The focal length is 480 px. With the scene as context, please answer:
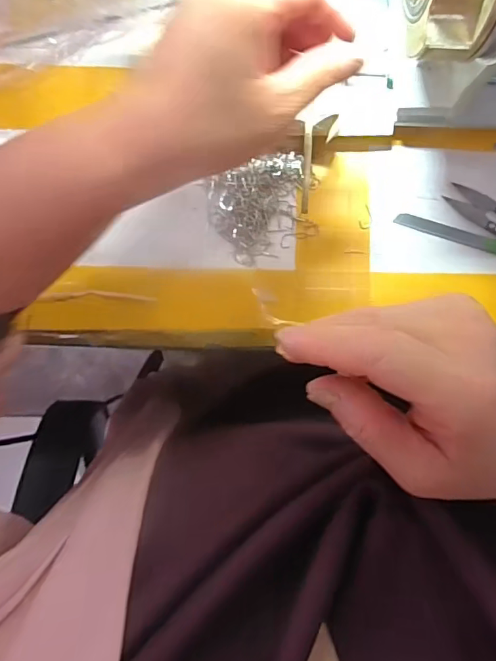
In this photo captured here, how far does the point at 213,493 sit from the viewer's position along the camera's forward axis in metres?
0.26

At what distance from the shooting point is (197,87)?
0.17m

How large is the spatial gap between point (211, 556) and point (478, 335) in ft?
0.44

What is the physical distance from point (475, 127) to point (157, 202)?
0.23 meters

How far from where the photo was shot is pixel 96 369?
1147mm

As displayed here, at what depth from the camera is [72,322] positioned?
31.8 centimetres

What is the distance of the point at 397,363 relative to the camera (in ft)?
0.55

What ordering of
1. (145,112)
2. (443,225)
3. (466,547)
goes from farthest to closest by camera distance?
(443,225), (466,547), (145,112)

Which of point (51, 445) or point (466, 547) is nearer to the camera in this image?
point (466, 547)

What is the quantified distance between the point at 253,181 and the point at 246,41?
0.15 metres

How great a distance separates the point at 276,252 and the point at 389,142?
11.2 cm

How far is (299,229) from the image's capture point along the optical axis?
31.1cm

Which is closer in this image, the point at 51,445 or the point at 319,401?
the point at 319,401

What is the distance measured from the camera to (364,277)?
1.003 ft

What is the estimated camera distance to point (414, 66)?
27.0 cm

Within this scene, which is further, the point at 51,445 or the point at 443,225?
the point at 51,445

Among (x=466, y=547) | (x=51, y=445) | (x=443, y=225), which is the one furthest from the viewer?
(x=51, y=445)

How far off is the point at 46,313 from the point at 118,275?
0.04 meters

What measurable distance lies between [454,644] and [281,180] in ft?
0.82

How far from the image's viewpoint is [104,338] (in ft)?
1.07

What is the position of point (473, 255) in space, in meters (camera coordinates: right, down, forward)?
(0.152, -0.052, 0.302)

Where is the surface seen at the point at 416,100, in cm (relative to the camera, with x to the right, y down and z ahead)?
(10.6, -14.7, 27.1)

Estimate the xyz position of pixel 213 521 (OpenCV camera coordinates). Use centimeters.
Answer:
(-1.1, 7.6, 23.6)
